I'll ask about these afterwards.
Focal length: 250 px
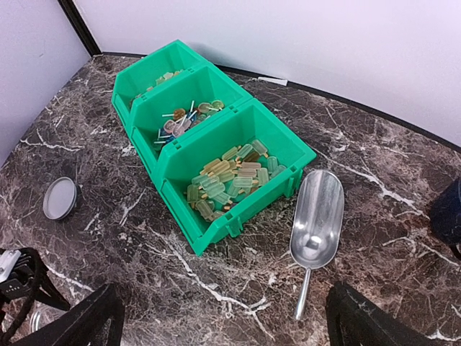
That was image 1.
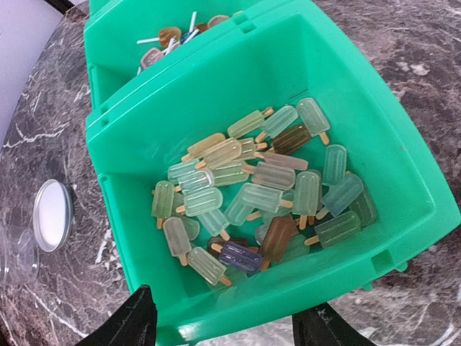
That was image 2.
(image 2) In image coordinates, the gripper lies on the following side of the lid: right.
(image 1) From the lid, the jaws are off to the right as seen in the photo.
